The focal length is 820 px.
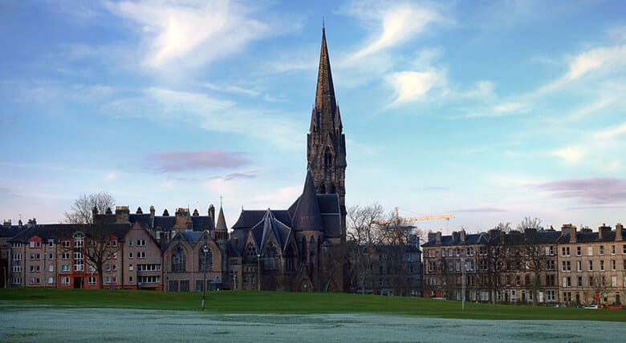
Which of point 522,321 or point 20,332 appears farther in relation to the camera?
point 522,321

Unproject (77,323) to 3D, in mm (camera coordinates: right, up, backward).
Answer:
(-13052, -8427, -45562)

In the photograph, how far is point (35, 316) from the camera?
2028 inches

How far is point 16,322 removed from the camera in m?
44.9

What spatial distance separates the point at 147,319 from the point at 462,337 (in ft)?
70.7

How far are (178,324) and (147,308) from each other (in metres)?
26.6

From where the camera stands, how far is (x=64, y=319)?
49.4m

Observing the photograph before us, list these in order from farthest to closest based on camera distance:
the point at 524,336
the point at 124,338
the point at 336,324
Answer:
the point at 336,324 → the point at 524,336 → the point at 124,338

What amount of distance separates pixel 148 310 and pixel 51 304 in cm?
1156

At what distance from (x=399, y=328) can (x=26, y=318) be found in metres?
22.3

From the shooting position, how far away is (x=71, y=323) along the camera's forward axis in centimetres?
4550

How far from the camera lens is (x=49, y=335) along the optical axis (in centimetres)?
3597

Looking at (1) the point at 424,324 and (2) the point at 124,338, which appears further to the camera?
(1) the point at 424,324

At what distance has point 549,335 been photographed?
1662 inches

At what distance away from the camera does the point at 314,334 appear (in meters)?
39.2

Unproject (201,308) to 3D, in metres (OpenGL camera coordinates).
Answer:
(-10.04, -12.35, -73.75)

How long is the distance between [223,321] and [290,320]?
4661mm

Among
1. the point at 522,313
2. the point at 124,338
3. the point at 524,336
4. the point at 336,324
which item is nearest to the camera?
the point at 124,338

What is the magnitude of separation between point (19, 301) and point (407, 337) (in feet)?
172

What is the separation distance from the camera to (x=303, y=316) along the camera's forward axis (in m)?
59.6

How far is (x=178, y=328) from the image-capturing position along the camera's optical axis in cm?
4231

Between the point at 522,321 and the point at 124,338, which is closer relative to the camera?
the point at 124,338

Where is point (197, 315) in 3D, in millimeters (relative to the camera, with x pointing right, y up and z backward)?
(-8321, -10408, -59406)
